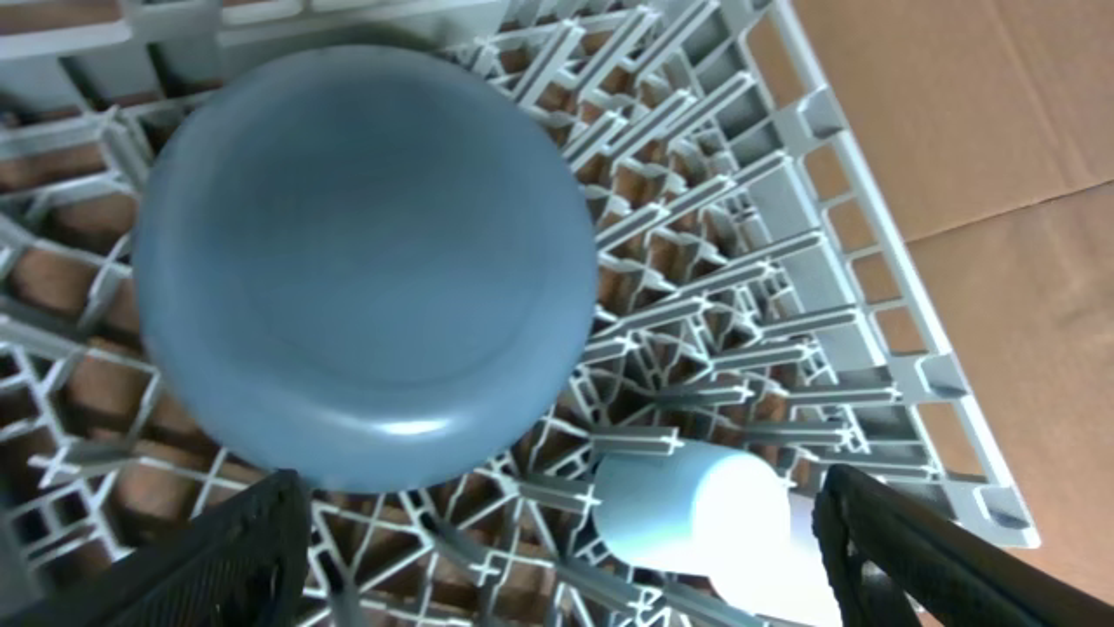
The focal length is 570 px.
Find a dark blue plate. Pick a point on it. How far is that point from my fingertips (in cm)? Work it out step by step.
Where the fingertips would meet: at (550, 518), depth ≈ 9.5 cm
Dark blue plate: at (357, 262), depth ≈ 20.6 cm
Forward = object depth - fingertip depth = 20.6 - 9.5 = 11.1 cm
Right of the fingertips ≈ -7.1 cm
Down from the fingertips ≈ -5.3 cm
Straight-line distance = √(forward² + right² + down²) = √(11.1² + (-7.1)² + (-5.3)²) = 14.2 cm
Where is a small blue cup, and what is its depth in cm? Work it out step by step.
Pixel: (705, 512)
Edges: (691, 441), (691, 572)
Size in the image = 572 - 441 = 131 px
True size ≈ 6.0 cm
Distance = focal length × true size / size in the image = 570 × 6.0 / 131 = 26.1 cm
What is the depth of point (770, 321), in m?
0.399
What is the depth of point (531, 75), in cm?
33.3
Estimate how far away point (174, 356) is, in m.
0.184
